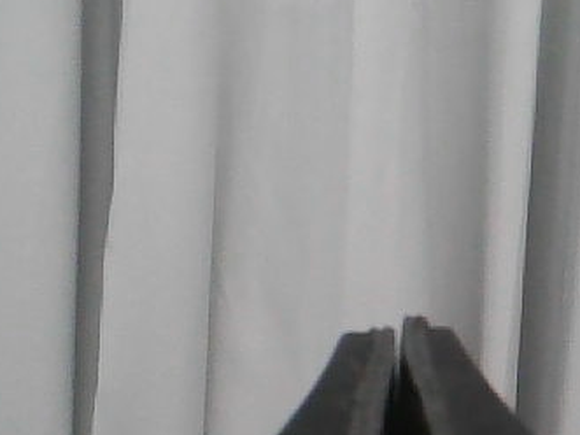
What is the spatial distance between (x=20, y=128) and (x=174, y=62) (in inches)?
4.80

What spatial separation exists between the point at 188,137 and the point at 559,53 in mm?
305

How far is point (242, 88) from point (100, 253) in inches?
6.68

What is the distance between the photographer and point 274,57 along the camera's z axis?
26.79 inches

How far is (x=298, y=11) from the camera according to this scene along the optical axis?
0.68 meters

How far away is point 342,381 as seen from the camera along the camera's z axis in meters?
0.10

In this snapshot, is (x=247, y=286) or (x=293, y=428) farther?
(x=247, y=286)

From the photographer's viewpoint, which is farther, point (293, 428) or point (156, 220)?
point (156, 220)

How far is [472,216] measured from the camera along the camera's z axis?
67.4 cm

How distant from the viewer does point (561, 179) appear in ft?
2.25

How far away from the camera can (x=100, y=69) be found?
68.3 cm

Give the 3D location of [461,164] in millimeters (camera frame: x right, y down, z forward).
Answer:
(137, -43, 678)

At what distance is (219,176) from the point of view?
26.69 inches

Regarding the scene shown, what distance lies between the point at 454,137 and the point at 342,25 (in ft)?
0.41

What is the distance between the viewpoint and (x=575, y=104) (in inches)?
26.77

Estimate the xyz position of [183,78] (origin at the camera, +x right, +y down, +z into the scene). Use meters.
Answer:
(-0.080, -0.105, 0.657)

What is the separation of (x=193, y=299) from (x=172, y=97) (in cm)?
15.3

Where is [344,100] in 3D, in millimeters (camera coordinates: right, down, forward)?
(43, -92, 677)

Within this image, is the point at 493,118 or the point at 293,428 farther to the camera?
the point at 493,118

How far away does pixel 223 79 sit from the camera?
2.210ft

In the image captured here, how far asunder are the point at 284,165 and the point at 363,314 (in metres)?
0.13
